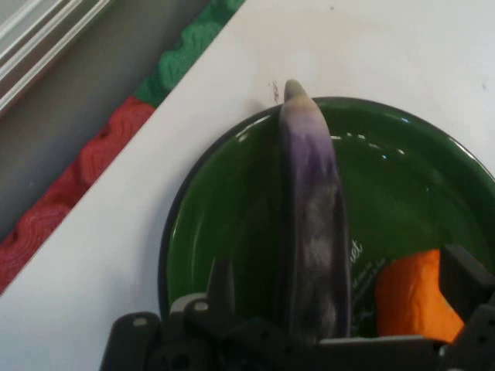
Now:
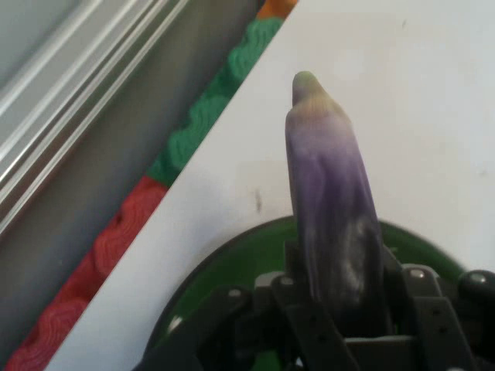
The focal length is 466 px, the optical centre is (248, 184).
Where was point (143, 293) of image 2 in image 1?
[159, 162]
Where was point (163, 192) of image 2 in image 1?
[152, 109]
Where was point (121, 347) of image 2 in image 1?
[137, 209]
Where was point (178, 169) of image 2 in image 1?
[167, 90]
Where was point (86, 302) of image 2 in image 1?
[68, 208]
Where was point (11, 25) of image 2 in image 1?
out of view
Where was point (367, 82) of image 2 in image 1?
out of view
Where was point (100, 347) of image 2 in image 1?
[115, 208]
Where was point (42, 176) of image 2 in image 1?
[40, 64]
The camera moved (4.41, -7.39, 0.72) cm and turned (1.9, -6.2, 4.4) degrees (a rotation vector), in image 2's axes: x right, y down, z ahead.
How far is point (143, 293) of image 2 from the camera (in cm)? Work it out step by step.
Same point in image 1: (159, 162)
Lens distortion: small
Corrected for the turn = (159, 162) rotated by (-1.9, 6.2, -4.4) degrees = (210, 183)
Parallax in y = 183 - 293 = -110 px
Pixels from centre = 183 - 184 = -1 px
Depth = (focal length * move down - pixels from centre * move ahead) / parallax = (466 * (-7.39) - (-1) * 0.72) / (-110) = (-3443.74 - (-0.72)) / (-110) = -3443.02 / (-110) = 31.3 cm
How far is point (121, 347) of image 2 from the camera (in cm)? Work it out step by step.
Same point in image 1: (137, 209)
Lens distortion: small
Corrected for the turn = (137, 209) rotated by (-1.9, 6.2, -4.4) degrees = (192, 230)
Parallax in y = 230 - 347 = -117 px
Pixels from centre = 230 - 184 = 46 px
Depth = (focal length * move down - pixels from centre * move ahead) / parallax = (466 * (-7.39) - 46 * 0.72) / (-117) = (-3443.74 - 33.12) / (-117) = -3476.86 / (-117) = 29.7 cm
